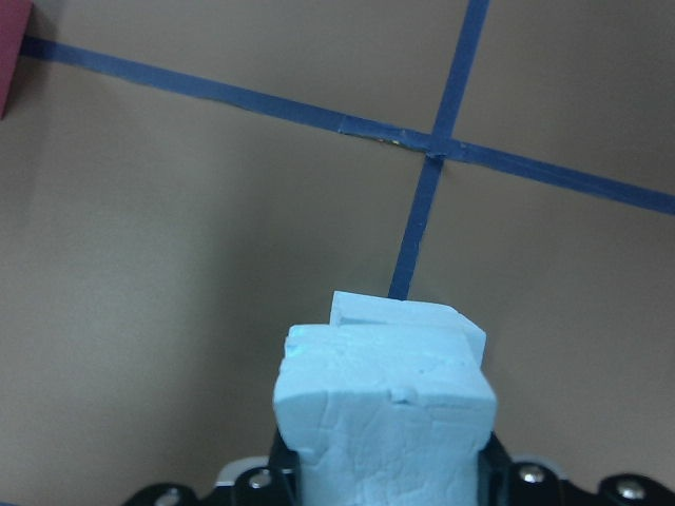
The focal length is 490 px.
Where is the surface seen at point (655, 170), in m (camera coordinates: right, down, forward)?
(0.160, -0.043, 0.247)

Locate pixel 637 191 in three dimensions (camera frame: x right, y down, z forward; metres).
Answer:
(0.151, -0.032, 0.248)

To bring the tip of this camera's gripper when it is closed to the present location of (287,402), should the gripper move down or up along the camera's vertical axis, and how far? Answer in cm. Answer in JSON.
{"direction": "up", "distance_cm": 1.8}

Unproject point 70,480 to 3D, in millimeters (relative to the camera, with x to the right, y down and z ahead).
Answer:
(-142, 118, 256)

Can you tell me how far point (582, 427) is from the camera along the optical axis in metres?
0.260

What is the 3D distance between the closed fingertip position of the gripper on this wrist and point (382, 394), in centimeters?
3.6

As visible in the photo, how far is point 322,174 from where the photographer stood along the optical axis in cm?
24.3

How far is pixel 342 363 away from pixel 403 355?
20 millimetres

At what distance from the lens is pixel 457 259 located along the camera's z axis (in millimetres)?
249

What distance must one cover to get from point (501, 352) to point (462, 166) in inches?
3.88

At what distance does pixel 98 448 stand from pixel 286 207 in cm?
16.0

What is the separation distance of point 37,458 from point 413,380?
22.5cm

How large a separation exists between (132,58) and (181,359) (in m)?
0.151

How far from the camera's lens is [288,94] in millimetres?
239

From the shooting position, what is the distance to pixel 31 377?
9.84 inches

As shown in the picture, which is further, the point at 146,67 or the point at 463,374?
the point at 146,67

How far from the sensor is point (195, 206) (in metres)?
0.243

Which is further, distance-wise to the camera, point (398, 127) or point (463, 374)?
point (398, 127)

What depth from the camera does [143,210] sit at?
24.3 cm

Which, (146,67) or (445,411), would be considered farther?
(146,67)

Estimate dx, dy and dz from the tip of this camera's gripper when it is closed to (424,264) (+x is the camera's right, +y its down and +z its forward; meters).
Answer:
(0.030, -0.053, 0.089)

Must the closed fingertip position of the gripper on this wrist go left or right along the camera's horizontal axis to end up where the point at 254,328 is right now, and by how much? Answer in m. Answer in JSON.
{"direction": "left", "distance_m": 0.056}

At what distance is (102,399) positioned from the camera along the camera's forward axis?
252 mm

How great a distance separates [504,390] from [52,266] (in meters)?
0.240

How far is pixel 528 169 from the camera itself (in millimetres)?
246
